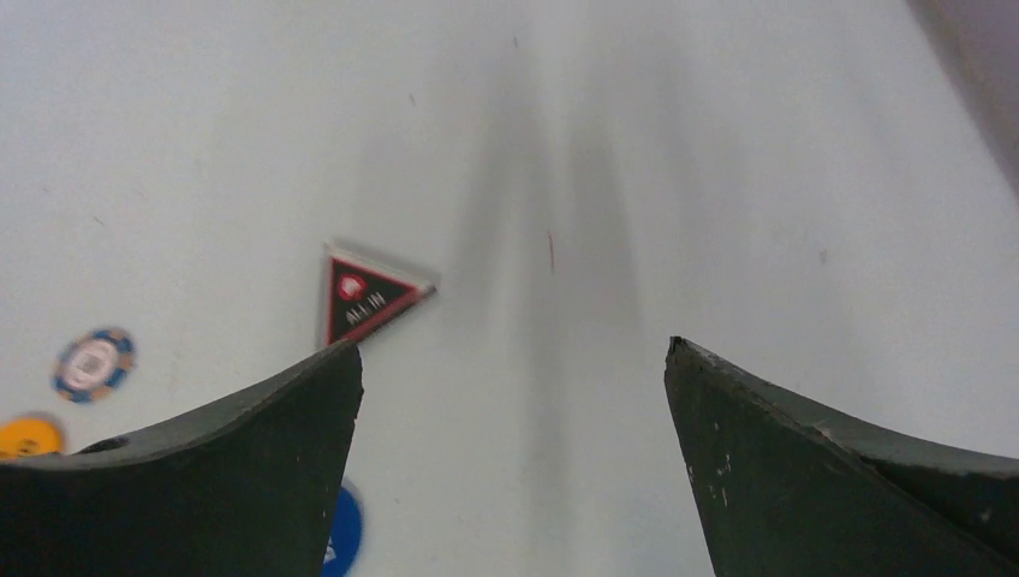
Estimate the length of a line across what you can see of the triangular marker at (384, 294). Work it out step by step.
Real span ≈ 5.4 cm
Opposite edges: (328, 293), (429, 296)
Span in the image = √((429 - 328)² + (296 - 293)²) = 101 px
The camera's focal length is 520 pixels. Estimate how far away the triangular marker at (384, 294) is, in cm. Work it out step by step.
Depth = focal length × real span / span in the image = 520 × 5.4 / 101 = 27.8 cm
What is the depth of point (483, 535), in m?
0.22
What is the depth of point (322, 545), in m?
0.12
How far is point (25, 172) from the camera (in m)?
0.35
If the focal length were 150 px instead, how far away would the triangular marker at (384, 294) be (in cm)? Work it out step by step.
Depth = focal length × real span / span in the image = 150 × 5.4 / 101 = 8.0 cm
